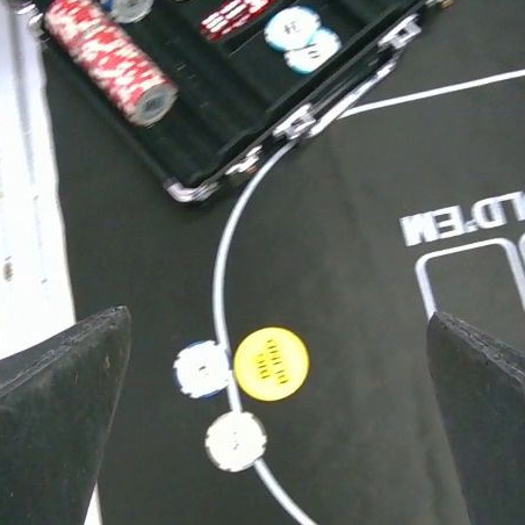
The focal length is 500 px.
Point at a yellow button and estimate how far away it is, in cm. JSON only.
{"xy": [270, 354], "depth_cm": 35.9}
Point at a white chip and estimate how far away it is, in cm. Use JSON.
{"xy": [236, 431], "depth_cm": 35.1}
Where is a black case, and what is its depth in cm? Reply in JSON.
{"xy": [253, 106], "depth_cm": 37.7}
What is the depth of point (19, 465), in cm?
8.9
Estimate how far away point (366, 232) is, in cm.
37.6
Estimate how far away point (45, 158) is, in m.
0.405
